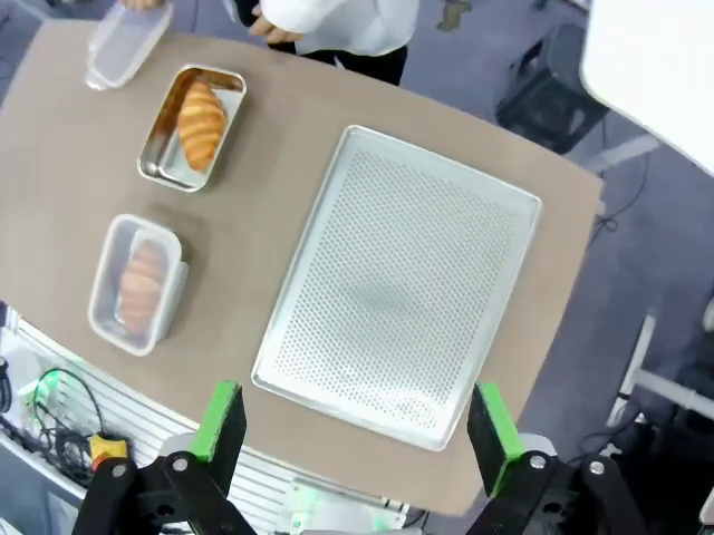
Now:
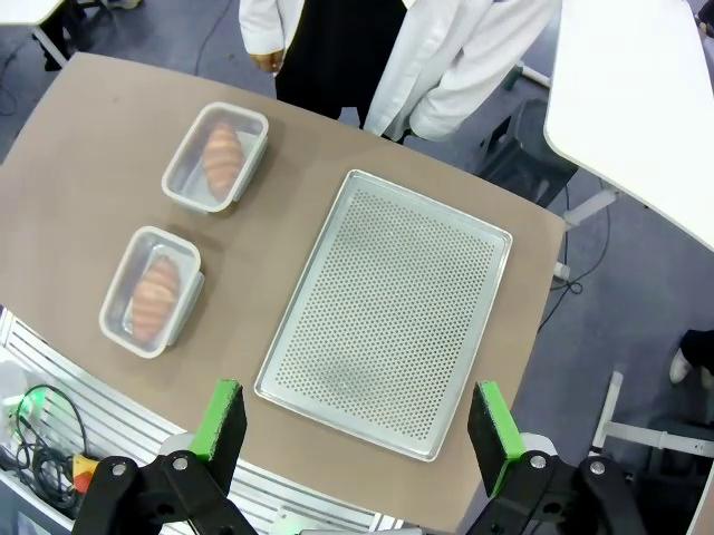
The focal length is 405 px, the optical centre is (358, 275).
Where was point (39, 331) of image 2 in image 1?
[39, 324]
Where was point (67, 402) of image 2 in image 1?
[80, 384]
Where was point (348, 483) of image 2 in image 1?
[354, 470]
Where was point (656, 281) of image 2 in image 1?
[694, 222]
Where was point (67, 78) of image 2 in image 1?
[36, 55]
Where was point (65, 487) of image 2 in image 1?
[88, 464]
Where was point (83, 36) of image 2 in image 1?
out of view
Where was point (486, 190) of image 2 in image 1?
[511, 143]
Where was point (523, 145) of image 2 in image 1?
[557, 75]
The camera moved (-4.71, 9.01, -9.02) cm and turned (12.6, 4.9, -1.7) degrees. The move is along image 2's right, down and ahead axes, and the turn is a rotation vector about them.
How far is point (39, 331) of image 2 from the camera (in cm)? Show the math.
Same point in image 1: (39, 324)
Lens distortion: too large to triangulate
Depth ≈ 60.0 cm
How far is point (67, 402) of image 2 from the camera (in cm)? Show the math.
Same point in image 1: (80, 384)
Lens distortion: too large to triangulate
Depth ≈ 70.0 cm
